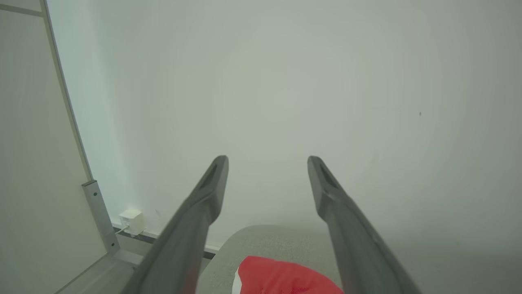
estimated 3D distance, the white wall box to the metal post = 11.3 cm
depth order the garment vs the metal post - farther = The metal post
breadth of the white wall box = 9.6 cm
the white wall box distance to camera = 81.1 cm
